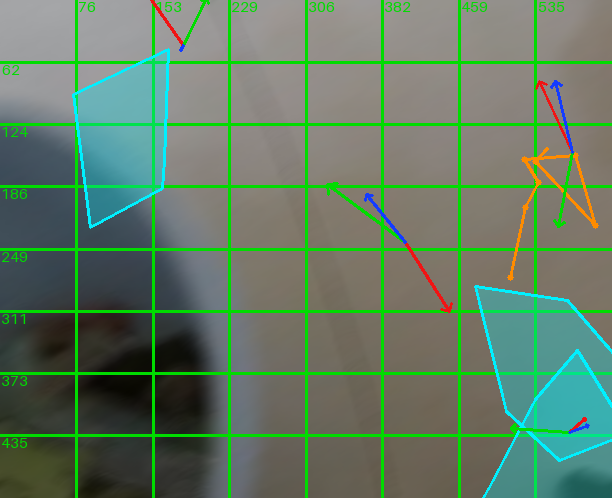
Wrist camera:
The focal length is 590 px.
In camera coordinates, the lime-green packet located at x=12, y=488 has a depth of 302 mm.
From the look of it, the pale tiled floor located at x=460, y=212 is 476 mm from the camera.
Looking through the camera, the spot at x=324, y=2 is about 533 mm away.
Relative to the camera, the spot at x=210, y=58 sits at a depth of 507 mm.
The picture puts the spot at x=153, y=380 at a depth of 369 mm.
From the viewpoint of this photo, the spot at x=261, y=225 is 462 mm away.
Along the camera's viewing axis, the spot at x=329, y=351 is 435 mm out.
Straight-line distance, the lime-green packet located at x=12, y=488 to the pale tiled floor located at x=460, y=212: 391 mm.
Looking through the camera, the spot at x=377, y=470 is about 408 mm away.
